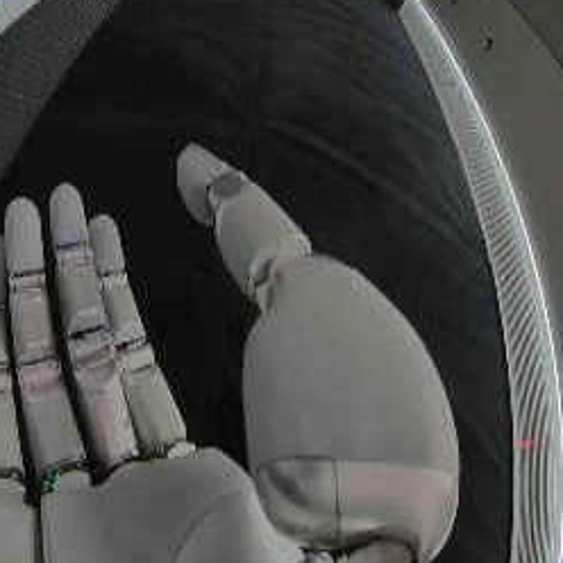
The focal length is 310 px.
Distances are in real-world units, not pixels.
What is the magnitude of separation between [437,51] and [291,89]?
1832 millimetres

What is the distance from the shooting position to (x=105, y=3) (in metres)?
0.353

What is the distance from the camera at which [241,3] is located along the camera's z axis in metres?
1.212

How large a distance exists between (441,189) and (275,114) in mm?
999

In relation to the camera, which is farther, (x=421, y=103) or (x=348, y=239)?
(x=421, y=103)

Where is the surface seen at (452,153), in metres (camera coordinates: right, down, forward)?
(1.144, -0.638, 1.816)

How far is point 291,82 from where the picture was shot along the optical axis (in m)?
1.147

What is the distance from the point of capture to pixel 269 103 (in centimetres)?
103.1

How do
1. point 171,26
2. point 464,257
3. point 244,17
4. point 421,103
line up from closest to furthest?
1. point 171,26
2. point 244,17
3. point 464,257
4. point 421,103

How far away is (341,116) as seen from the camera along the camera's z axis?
1236 millimetres

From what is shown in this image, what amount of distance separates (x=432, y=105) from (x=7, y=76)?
234.8cm

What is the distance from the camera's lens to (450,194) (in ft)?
5.138

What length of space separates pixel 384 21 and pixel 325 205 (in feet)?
6.679

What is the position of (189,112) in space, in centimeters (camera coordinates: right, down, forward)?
(-25.8, -40.9, 82.6)

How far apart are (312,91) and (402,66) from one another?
46.39 inches

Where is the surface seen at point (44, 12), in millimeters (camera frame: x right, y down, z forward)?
(-237, -240, 207)

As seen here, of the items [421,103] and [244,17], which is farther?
[421,103]

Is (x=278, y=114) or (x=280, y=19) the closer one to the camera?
(x=278, y=114)

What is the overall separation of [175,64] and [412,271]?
102.8 cm

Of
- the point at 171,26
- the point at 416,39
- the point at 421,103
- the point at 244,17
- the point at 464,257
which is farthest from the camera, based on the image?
the point at 416,39

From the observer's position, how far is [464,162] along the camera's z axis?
1867 mm

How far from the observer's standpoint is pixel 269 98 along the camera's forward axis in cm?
103.9

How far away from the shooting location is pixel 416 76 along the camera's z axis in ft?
6.561
